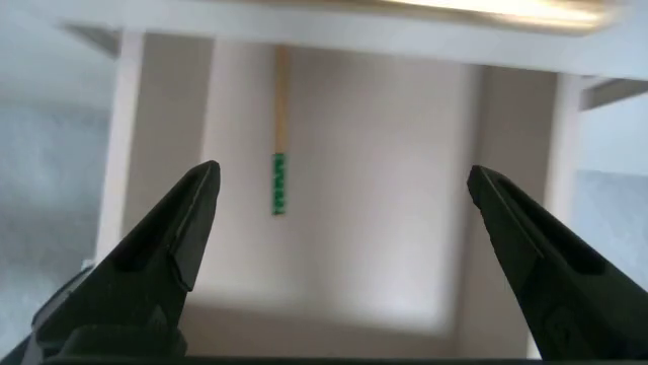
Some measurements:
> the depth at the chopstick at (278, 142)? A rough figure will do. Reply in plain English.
The camera depth at the chopstick at (278, 142) is 382 mm.
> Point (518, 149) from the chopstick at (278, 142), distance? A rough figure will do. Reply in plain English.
The distance of point (518, 149) from the chopstick at (278, 142) is about 240 mm.
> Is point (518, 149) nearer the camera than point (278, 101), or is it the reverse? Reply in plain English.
Of point (518, 149) and point (278, 101), the shallower in depth is point (518, 149).
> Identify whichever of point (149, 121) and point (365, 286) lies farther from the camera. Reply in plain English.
As for point (149, 121) and point (365, 286), the farther away is point (365, 286).
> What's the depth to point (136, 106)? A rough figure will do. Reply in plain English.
In this image, the depth of point (136, 106) is roughly 263 mm.
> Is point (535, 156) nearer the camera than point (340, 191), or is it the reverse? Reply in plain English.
When point (535, 156) and point (340, 191) are compared by distance to the camera, the closer is point (535, 156).
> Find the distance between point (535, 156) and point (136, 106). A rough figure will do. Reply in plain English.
The estimated distance from point (136, 106) to point (535, 156) is 317 mm.
